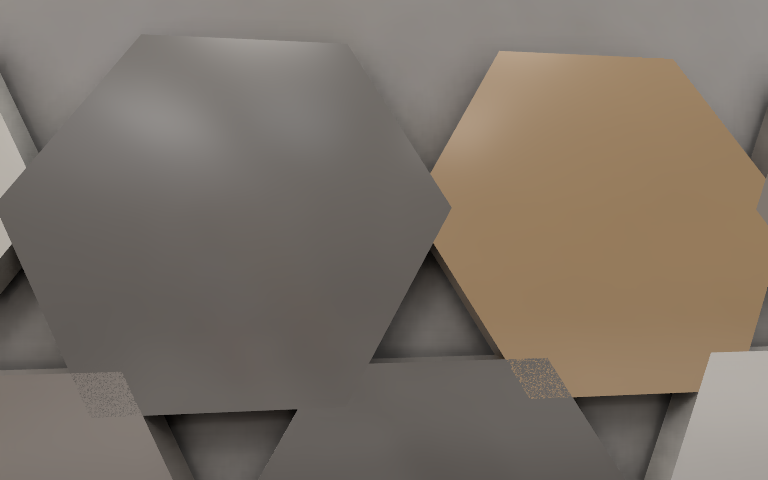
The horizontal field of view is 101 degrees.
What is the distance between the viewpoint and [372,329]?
0.753 feet

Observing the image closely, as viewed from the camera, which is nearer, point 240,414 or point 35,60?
point 240,414

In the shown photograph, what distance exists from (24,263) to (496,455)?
34.9 cm

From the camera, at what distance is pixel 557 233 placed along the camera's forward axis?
25.3 cm

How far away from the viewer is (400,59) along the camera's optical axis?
0.30m

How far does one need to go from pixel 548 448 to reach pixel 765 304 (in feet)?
0.80

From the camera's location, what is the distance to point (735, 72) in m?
0.32

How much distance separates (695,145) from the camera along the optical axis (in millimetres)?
278

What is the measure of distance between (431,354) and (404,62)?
0.26 m

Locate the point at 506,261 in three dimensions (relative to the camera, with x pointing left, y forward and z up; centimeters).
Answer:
(-9.4, 24.6, -1.6)

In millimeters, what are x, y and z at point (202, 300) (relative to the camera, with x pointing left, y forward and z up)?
(127, 224, -42)

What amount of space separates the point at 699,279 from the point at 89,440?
45.2 cm

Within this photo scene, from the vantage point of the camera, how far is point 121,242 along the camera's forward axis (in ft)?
0.74

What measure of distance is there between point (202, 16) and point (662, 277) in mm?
448

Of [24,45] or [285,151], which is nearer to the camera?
[285,151]

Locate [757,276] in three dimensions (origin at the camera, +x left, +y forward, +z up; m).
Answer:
(-0.303, 0.260, -0.030)

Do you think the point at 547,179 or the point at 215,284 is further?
the point at 547,179

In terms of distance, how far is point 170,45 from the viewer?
0.839 feet

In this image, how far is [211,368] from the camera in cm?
21.7

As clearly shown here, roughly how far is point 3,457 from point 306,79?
0.32 metres

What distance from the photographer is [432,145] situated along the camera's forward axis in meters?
0.28
